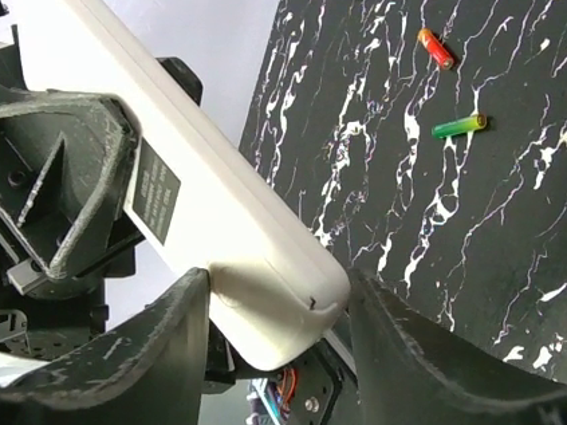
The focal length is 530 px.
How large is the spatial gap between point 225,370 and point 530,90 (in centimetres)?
33.6

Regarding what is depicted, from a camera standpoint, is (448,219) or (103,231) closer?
(103,231)

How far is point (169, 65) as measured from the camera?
149 mm

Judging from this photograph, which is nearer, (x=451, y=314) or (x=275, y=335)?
(x=275, y=335)

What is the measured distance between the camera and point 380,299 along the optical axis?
11.5cm

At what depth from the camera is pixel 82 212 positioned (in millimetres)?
163

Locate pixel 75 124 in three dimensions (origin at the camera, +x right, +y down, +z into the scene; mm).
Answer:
(-59, -25, 150)

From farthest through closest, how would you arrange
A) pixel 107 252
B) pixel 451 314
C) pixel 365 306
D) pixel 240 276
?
1. pixel 451 314
2. pixel 107 252
3. pixel 240 276
4. pixel 365 306

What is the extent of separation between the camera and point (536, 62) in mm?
331

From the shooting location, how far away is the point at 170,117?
0.134m

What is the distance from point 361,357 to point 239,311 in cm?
3.8

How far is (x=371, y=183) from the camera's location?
0.464 m

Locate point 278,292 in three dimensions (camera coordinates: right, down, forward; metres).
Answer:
(-0.001, 0.020, 0.129)

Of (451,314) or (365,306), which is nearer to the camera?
(365,306)

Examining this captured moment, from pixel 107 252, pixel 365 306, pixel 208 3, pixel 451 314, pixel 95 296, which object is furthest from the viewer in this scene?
pixel 208 3

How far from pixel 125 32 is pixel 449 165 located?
293 millimetres

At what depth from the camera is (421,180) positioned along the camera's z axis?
410 mm

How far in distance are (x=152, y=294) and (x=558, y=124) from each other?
0.661m

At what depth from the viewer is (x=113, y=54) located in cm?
14.0

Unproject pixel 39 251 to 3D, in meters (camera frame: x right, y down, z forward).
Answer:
(-0.085, 0.014, 0.184)

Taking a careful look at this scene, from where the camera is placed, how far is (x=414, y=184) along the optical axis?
417mm

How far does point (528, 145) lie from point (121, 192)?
26.8cm

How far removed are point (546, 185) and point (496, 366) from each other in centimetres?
27.2
